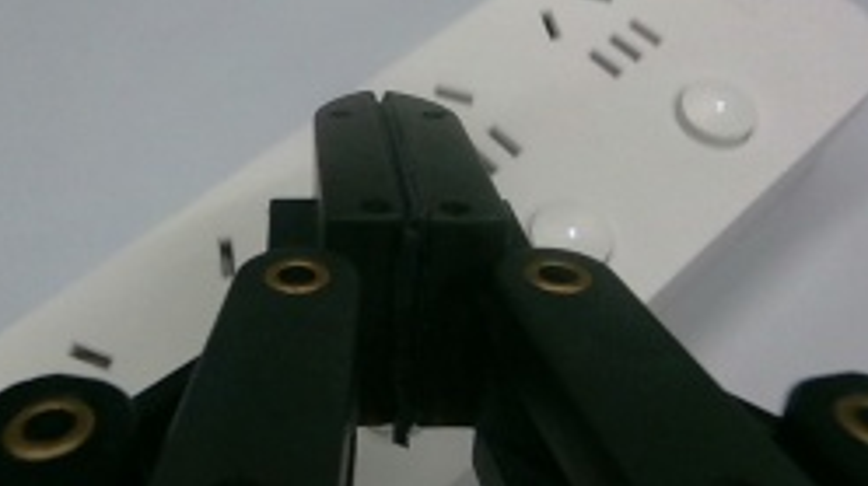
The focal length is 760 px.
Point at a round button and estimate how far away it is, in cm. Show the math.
Position in the image: (715, 106)
Edges: (680, 115), (754, 115)
Size in pixels = 754 - 680 = 74 px
Actual size ~ 1.4 cm
Depth = focal length * actual size / size in pixels = 760 * 1.4 / 74 = 14.4 cm
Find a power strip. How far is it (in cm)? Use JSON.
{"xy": [656, 71], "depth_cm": 15.9}
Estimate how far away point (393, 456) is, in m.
0.108
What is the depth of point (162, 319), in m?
0.134
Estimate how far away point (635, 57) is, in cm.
16.2
